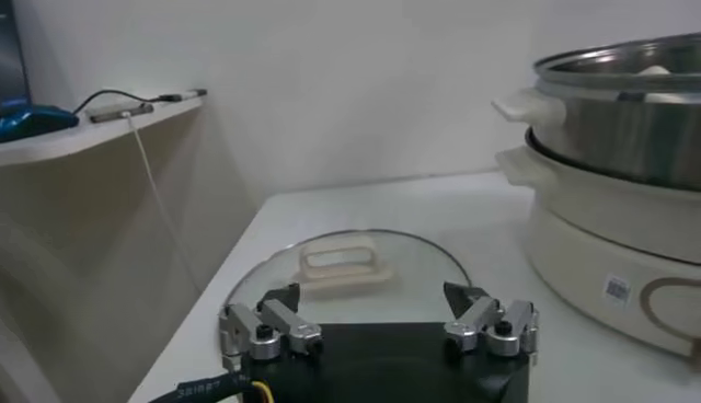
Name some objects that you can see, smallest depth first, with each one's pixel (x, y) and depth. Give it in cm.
- stainless steel steamer pot: [629, 111], 24.1 cm
- white electric cooker: [627, 254], 27.8 cm
- clear glass lid: [348, 276], 39.7 cm
- white wall shelf: [87, 135], 41.8 cm
- blue computer mouse: [32, 121], 43.7 cm
- white cable: [179, 243], 82.5 cm

